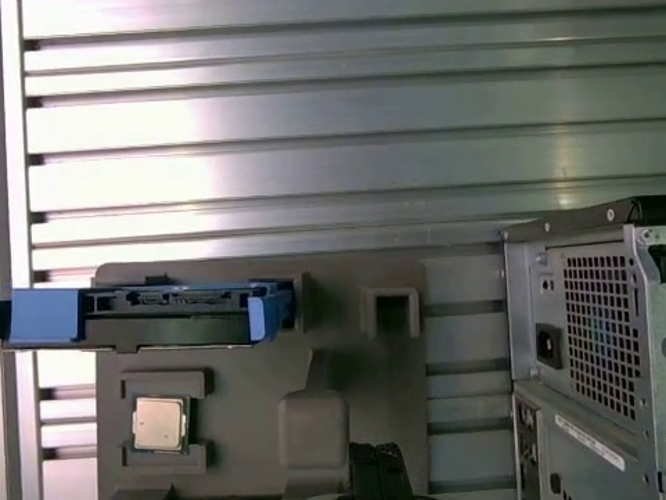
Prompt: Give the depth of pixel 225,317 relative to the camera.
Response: The distance from the camera to pixel 225,317 is 0.215m.

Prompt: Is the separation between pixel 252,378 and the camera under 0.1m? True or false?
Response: False.

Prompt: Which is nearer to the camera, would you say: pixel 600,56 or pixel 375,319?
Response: Between pixel 600,56 and pixel 375,319, the one closer to the camera is pixel 375,319.

